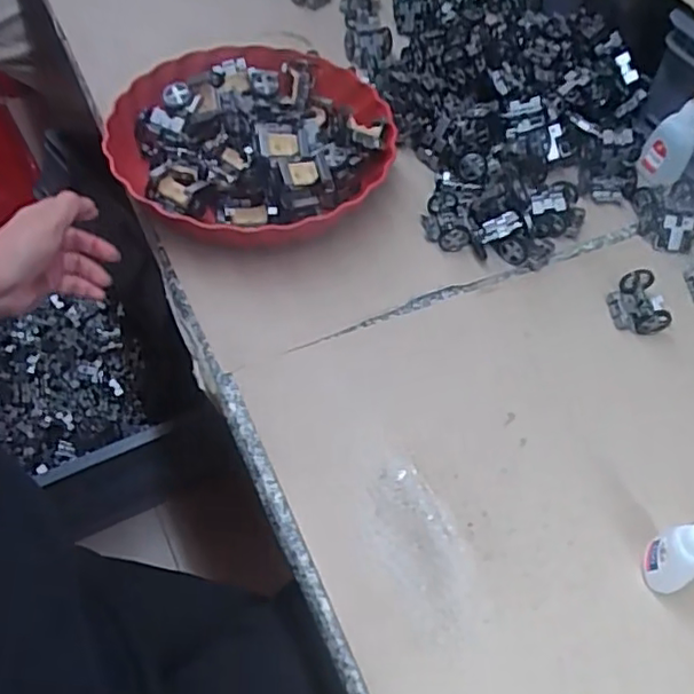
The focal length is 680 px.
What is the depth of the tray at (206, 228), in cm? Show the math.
Endpoints: (102, 145), (397, 145)
Physical span ≈ 27.6 cm
Span in pixels = 397 - 102 = 295 px
Depth = focal length · physical span / span in pixels = 680 · 27.6 / 295 = 63.6 cm
